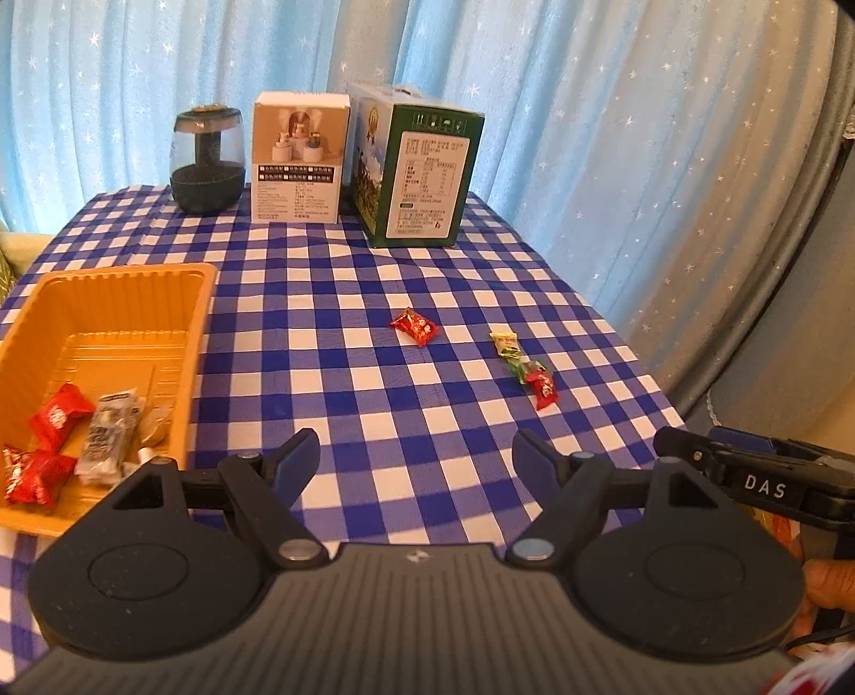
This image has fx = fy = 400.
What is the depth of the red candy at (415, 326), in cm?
43.1
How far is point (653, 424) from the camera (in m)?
0.387
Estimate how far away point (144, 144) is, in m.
0.718
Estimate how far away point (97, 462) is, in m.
0.212
